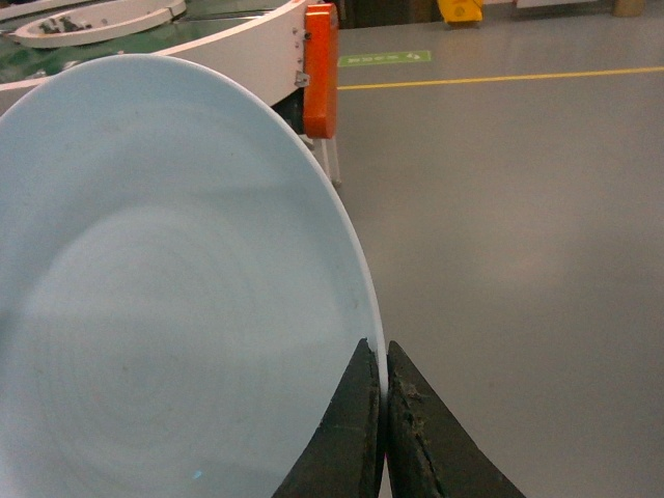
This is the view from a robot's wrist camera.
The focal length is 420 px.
Q1. Give me the depth of the blue tray located at 175,301. A rough figure will do. Spell it out.
A1. thirteen centimetres

Q2. What's the range from the camera to the point at 210,164? A rough figure will do. Spell it out.
A2. thirteen centimetres

Q3. Which is at less depth: the point at 359,396 or the point at 102,111?
A3. the point at 359,396

Q4. Is the separation between the point at 28,389 and the camera under 20 centimetres?
A4. yes

Q5. What distance separates the point at 94,358 from the camera? A rough figure will do. Spell it out.
A5. fourteen centimetres

Q6. i need the depth for the point at 66,158
A rough figure will do. Spell it out.
A6. fourteen centimetres

Q7. What distance separates the blue tray located at 175,301 from the point at 359,396? A rough figure will do. Spell it out.
A7. eight centimetres

